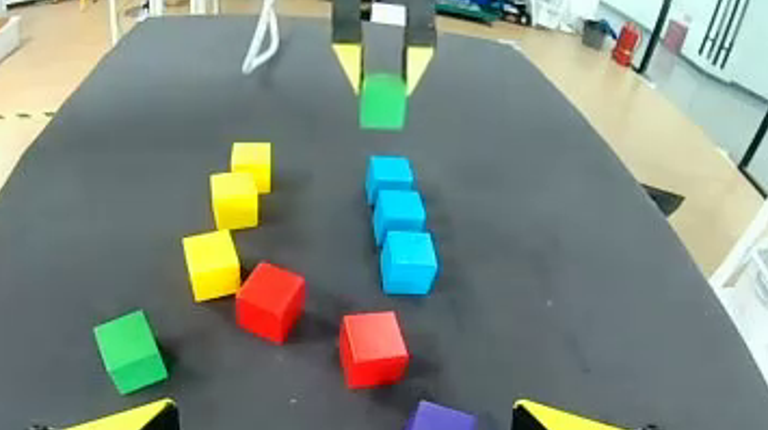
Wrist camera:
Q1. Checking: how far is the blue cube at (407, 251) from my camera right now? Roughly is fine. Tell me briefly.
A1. It's about 0.29 metres away.

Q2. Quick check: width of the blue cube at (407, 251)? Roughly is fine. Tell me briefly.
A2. Close to 0.03 metres.

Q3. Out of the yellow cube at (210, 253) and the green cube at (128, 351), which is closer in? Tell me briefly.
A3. The green cube, I think.

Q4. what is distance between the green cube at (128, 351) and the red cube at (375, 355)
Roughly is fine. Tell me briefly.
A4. 0.13 metres

